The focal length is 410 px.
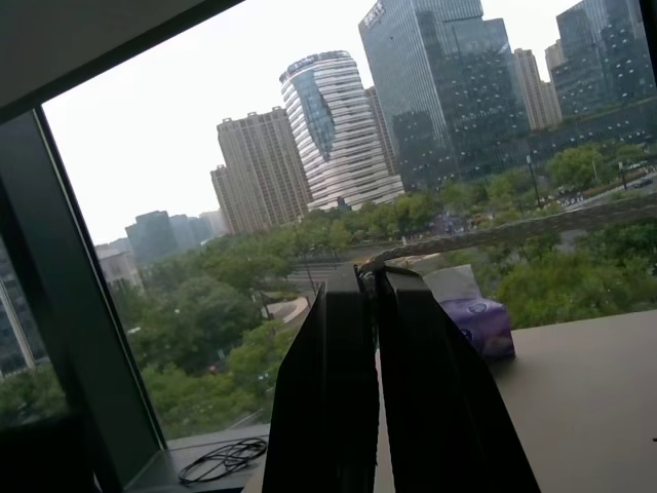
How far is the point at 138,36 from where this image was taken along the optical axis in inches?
39.42

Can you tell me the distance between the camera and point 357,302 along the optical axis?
77 millimetres

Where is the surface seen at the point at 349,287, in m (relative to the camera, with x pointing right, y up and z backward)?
(0.004, -0.008, -0.082)

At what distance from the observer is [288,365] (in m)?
0.069

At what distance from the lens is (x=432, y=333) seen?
6.8 cm

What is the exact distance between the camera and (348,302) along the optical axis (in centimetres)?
7.7

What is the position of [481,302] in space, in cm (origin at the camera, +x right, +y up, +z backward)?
(21.5, -7.6, -57.3)

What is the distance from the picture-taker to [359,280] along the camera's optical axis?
0.087 meters

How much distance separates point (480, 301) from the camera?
0.578m

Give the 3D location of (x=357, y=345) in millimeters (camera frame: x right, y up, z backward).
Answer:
(5, -17, -69)

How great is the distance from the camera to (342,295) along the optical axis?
0.079 metres

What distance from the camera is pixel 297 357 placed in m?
0.070
